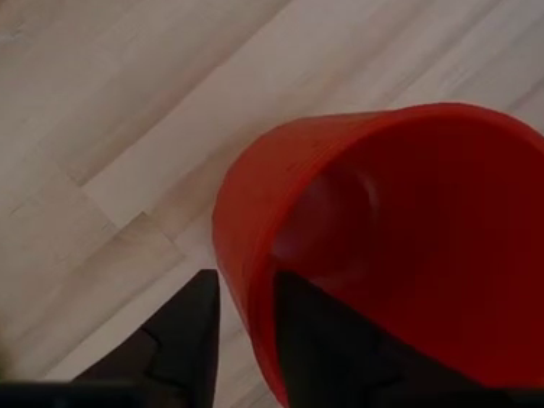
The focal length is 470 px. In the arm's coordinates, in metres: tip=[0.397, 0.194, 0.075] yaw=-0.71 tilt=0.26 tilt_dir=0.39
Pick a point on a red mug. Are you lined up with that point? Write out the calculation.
Red mug: pixel (424, 246)
Where the gripper would land: (213, 241)
Error right in the image ≈ 0.066 m
Error up in the image ≈ 0.004 m
Image right, in the arm's axes = (cos(yaw), sin(yaw)) = (cos(-0.71), sin(-0.71)) = (0.758, -0.652)
Image up, in the arm's axes = (-sin(yaw), cos(yaw)) = (0.652, 0.758)
Move = error right × image right + error up × image up = 0.066 × (0.758, -0.652) + 0.004 × (0.652, 0.758) = (0.053, -0.040) m
Goal = tip + move = (0.397, 0.194) + (0.053, -0.040) = (0.450, 0.154) m
Length of the move = √(0.053² + (-0.040)²) = 0.066 m
Lined up (within 0.02 m)? 0.066 ≥ 0.02, so no
